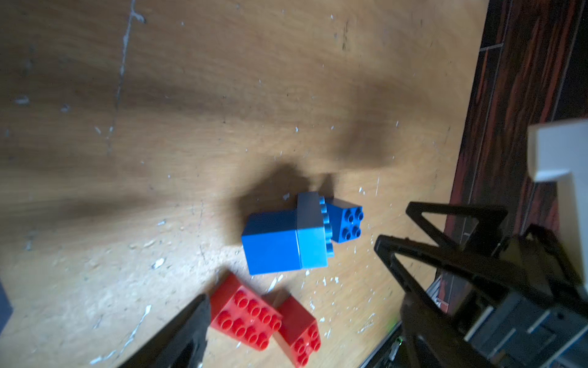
Distance between the surface at x=247, y=80 and the surface at x=452, y=196 please
a: 26.7 inches
b: 4.7 inches
c: 8.4 inches
d: 14.9 inches
a
What's the distance from my viewpoint to the surface at x=498, y=17?
a: 38.6 inches
b: 9.9 inches
c: 19.6 inches
d: 5.0 inches
c
What's the distance from my viewpoint to the surface at x=181, y=304?
a: 6.0 inches
b: 10.9 inches
a
camera to the surface at x=323, y=90 distance pls
a: 16.1 inches
b: 7.8 inches
c: 1.9 inches
d: 3.8 inches
b
